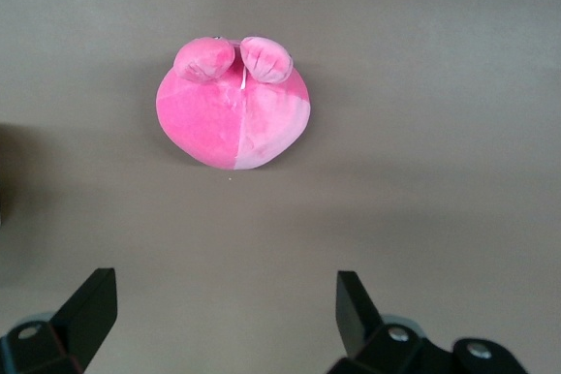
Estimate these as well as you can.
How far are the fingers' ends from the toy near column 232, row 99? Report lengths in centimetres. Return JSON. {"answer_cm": 24.8}
